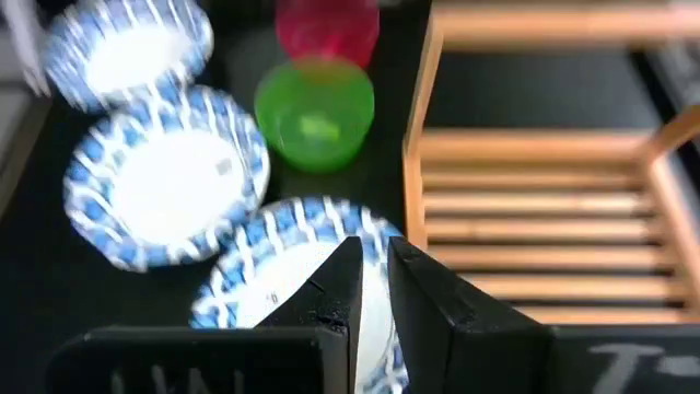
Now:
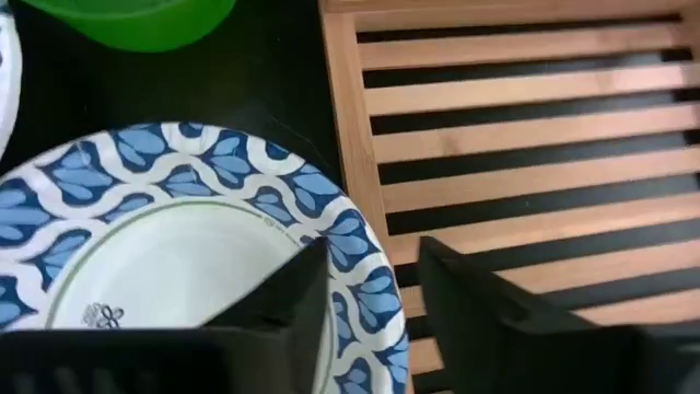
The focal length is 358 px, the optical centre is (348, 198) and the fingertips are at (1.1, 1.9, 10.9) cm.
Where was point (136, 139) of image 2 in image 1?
[310, 202]
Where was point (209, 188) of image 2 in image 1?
[337, 230]
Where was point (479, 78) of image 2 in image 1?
[494, 195]
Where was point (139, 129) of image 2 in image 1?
[314, 197]
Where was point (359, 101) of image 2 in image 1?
[419, 201]
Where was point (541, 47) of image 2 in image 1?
[537, 178]
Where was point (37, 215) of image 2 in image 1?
[262, 232]
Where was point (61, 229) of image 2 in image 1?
[266, 242]
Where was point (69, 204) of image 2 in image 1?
[275, 230]
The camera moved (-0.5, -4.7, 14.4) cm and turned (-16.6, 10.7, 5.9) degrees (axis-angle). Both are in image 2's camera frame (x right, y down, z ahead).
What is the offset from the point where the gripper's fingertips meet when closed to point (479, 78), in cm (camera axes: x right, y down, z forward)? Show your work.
Match in image 1: (494, 195)
Lens distortion: small
With the camera's turn undone = (494, 195) rotated by (16.6, -10.7, -5.9) degrees = (419, 79)
Shift in x = 419 - 479 = -60 px
Pixels from centre = 419 - 348 = 71 px
Depth = (focal length · move right - pixels from centre · move ahead) / shift = (358 · (-0.5) - 71 · 14.4) / (-60) = (-179 - 1022.4) / (-60) = -1201.4 / (-60) = 20.0 cm
Right of the camera = (x - centre x) · depth / focal length = (479 - 348) · 20.0 / 358 = 7.3 cm
Down from the camera = (y - centre y) · depth / focal length = (78 - 198) · 20.0 / 358 = -6.7 cm
From the fingertips = (right, down, depth) - fingertips = (7.3, -6.7, 20.0) - (1.1, 1.9, 10.9) = (6.2, -8.6, 9.1) cm
Between the fingers? no
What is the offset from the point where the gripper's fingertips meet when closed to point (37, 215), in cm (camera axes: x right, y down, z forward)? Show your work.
Match in image 1: (262, 232)
Lens distortion: small
With the camera's turn undone = (262, 232) rotated by (16.6, -10.7, -5.9) degrees = (184, 139)
Shift in x = 184 - 37 = 147 px
Pixels from centre = 184 - 348 = -164 px
Depth = (focal length · move right - pixels from centre · move ahead) / shift = (358 · (-0.5) - (-164) · 14.4) / 147 = (-179 - (-2361.6)) / 147 = 2182.6 / 147 = 14.8 cm
Right of the camera = (x - centre x) · depth / focal length = (37 - 348) · 14.8 / 358 = -12.9 cm
Down from the camera = (y - centre y) · depth / focal length = (215 - 198) · 14.8 / 358 = 0.7 cm
From the fingertips = (right, down, depth) - fingertips = (-12.9, 0.7, 14.8) - (1.1, 1.9, 10.9) = (-14.0, -1.2, 3.9) cm
Between the fingers? no
